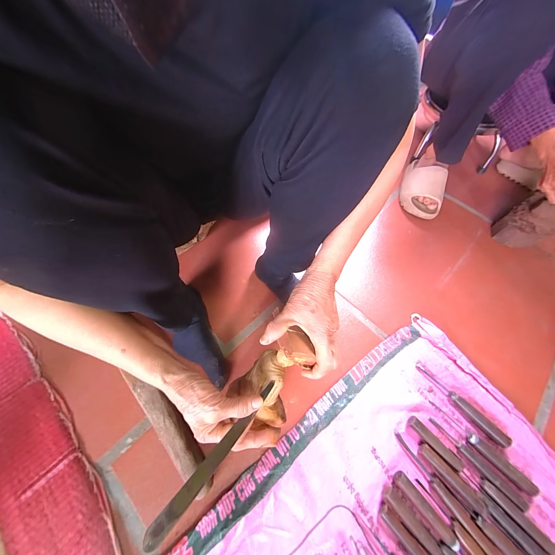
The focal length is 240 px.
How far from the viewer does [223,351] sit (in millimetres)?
472

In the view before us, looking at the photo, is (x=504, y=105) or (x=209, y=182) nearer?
(x=209, y=182)

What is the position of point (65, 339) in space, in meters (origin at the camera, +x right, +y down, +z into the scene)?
(-0.231, 0.067, 0.257)

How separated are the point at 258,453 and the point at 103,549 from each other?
0.232m

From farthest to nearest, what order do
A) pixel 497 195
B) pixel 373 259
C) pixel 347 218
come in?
pixel 497 195
pixel 373 259
pixel 347 218

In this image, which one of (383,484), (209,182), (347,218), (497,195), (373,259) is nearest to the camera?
(347,218)

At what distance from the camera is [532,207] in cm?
56.3

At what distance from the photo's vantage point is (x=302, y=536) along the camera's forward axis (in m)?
0.343

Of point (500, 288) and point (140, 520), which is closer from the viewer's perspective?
point (140, 520)

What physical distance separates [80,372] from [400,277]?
0.704 meters

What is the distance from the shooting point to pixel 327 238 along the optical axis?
319mm

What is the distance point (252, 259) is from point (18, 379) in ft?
1.583

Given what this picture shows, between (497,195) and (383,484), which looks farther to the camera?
(497,195)

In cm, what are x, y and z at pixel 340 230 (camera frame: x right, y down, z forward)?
(8.3, -6.2, 31.1)

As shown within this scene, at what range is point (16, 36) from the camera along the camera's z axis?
11.7cm

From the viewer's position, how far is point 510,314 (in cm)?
52.1

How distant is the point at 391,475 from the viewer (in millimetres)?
385

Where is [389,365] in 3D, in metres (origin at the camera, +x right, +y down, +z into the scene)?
(0.225, 0.176, 0.475)

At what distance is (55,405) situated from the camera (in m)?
0.405

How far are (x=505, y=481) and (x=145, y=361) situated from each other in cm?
58.3

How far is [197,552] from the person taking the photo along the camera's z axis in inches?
12.84

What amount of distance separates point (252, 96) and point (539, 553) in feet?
2.293

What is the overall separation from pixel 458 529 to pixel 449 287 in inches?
17.02
